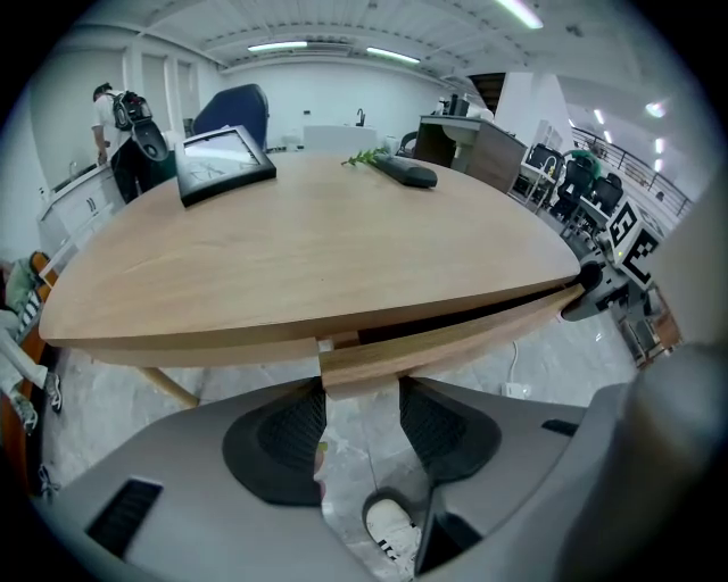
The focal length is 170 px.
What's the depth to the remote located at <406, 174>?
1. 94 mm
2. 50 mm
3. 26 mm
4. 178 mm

4. 178 mm

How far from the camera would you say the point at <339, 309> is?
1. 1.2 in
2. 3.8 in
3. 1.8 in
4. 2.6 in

4. 2.6 in

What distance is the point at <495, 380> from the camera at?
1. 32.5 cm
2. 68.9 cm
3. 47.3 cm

3. 47.3 cm

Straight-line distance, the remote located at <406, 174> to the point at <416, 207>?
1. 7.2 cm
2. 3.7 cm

1. 7.2 cm

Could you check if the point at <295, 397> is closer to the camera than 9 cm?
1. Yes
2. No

1. Yes

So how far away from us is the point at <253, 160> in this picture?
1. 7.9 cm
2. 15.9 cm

2. 15.9 cm

